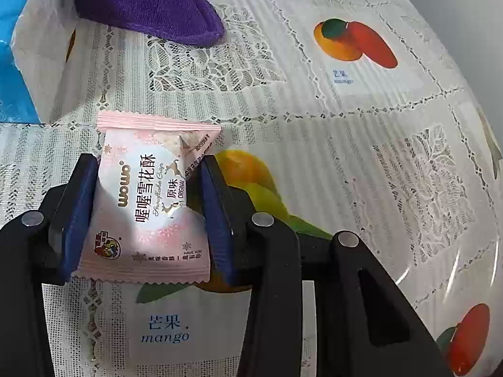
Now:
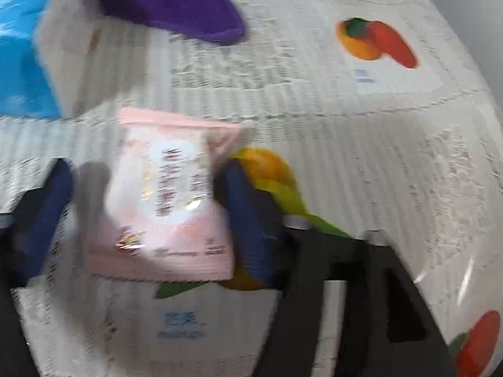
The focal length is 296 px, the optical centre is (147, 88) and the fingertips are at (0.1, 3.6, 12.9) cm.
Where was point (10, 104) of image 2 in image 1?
out of view
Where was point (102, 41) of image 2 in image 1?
[79, 44]
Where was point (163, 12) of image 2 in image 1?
[140, 14]
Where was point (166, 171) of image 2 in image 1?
[145, 176]
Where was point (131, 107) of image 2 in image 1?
[108, 111]
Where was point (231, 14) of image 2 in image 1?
[209, 16]
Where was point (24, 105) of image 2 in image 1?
[1, 111]
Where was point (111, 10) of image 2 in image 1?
[88, 13]
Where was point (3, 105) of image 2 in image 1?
out of view
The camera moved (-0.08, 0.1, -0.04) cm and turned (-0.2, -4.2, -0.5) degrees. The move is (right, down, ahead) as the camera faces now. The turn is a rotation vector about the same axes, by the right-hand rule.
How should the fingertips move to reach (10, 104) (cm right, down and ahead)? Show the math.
Same point in image 1: out of view, so can't triangulate
Depth by eye ≈ 13.6 cm
Right of the camera ≈ -6.8 cm
Down from the camera ≈ 0.8 cm
From the fingertips = (right, down, depth) − fingertips = (-6.8, 0.8, 13.6) − (0.1, 3.6, 12.9) = (-6.9, -2.8, 0.7) cm
Between the fingers? no
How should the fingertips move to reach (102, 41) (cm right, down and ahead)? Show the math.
Same point in image 1: (79, 44)
Lens distortion: small
With the camera's turn undone = (79, 44) rotated by (0.2, 4.2, 0.5) degrees = (102, 43)
Shift in y = 43 − 41 = 2 px, too small to triangulate
Depth by eye ≈ 17.9 cm
Right of the camera = (x − centre x) × depth ÷ focal length = (102 − 147) × 17.9 ÷ 296 = -2.7 cm
Down from the camera = (y − centre y) × depth ÷ focal length = (41 − 88) × 17.9 ÷ 296 = -2.8 cm
From the fingertips = (right, down, depth) − fingertips = (-2.7, -2.8, 17.9) − (0.1, 3.6, 12.9) = (-2.8, -6.4, 5.0) cm
Between the fingers? no
